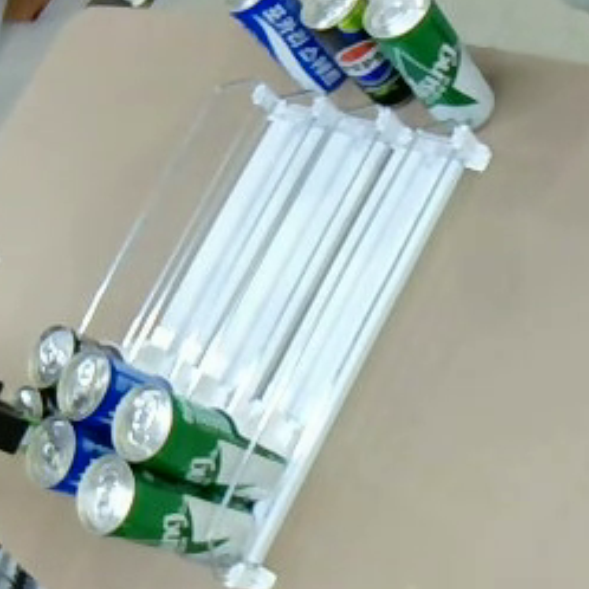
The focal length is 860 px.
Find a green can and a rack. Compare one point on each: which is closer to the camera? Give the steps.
Green can: pixel (410, 29), depth ≈ 56.7 cm
Rack: pixel (263, 313), depth ≈ 69.6 cm
Depths: 56.7 < 69.6
Closer to the camera: green can
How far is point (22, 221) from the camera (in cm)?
92.0
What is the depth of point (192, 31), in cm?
89.1
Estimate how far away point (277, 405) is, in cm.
65.6
